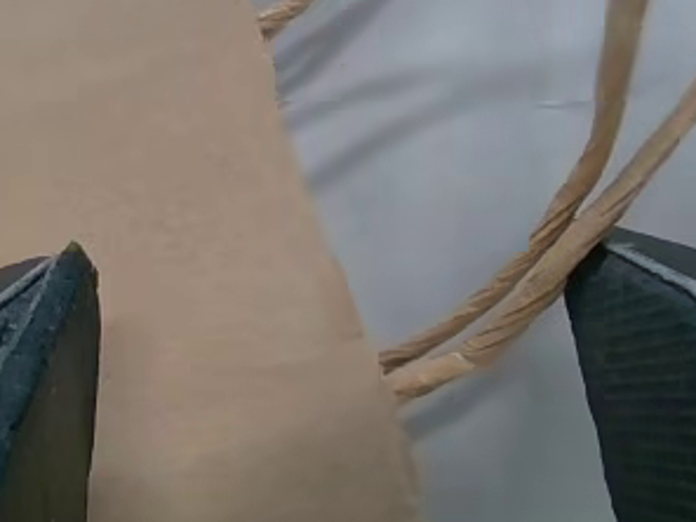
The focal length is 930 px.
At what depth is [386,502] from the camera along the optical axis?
3.95 inches

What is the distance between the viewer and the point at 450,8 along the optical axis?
15.4 cm

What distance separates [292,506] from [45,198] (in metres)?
0.060

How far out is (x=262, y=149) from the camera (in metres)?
0.139

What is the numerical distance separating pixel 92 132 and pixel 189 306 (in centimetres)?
3.7

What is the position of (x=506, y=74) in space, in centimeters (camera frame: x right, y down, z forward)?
(2.4, -2.8, 14.4)

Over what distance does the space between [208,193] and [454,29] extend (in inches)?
1.92

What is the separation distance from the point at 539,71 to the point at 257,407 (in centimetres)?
6.9

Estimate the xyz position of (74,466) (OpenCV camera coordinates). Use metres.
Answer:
(-0.024, 0.018, 0.080)

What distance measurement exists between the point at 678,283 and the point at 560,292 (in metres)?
0.039

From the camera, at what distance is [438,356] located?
113 millimetres

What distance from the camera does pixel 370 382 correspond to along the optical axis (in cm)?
11.3

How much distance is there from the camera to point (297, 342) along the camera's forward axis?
118 mm

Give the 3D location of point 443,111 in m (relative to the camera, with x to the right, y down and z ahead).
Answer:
(0.014, -0.023, 0.144)

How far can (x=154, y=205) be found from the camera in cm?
13.2

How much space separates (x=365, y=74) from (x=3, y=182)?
5.9 cm

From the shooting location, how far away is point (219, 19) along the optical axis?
0.513 feet

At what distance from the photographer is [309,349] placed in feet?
0.384
